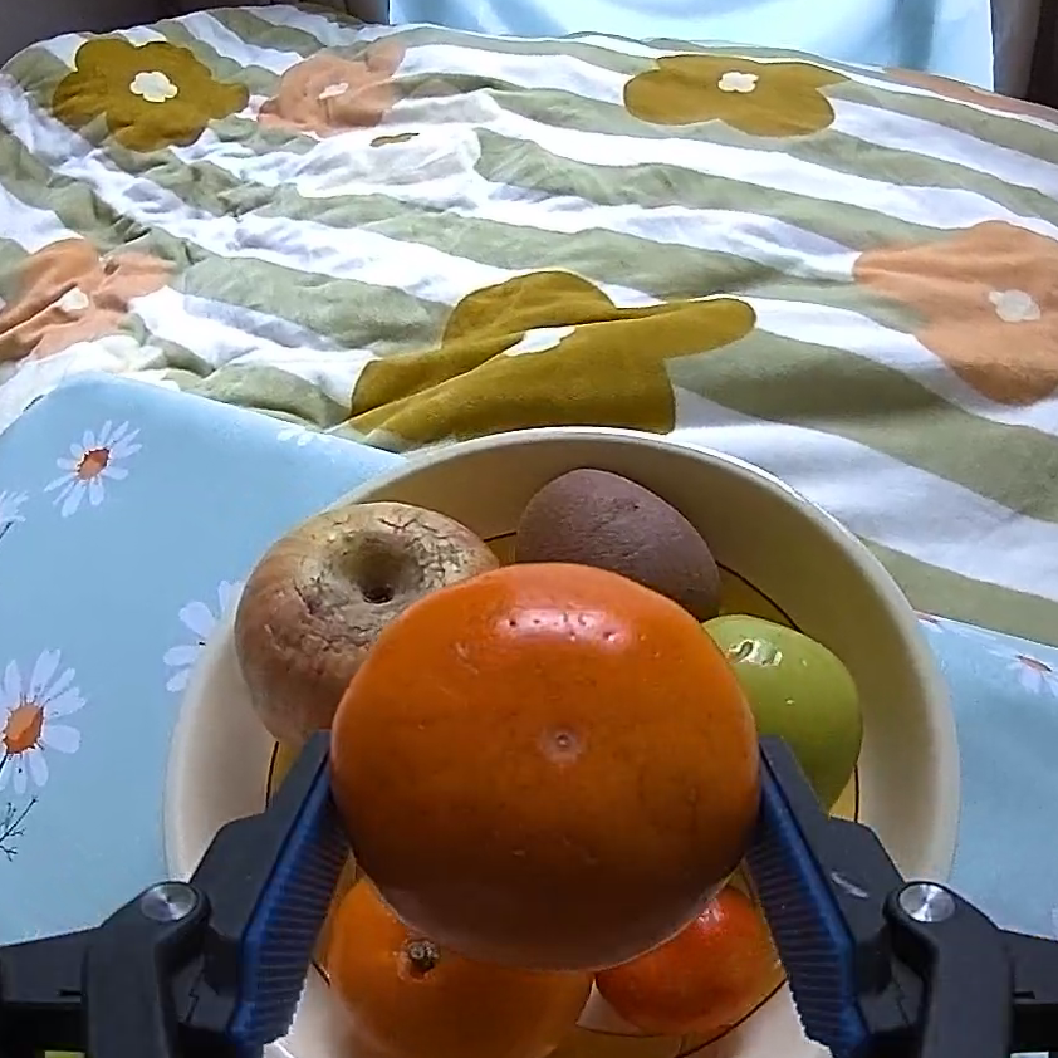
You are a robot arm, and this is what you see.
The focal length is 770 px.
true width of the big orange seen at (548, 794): 5.6 centimeters
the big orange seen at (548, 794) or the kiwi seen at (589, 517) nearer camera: the big orange
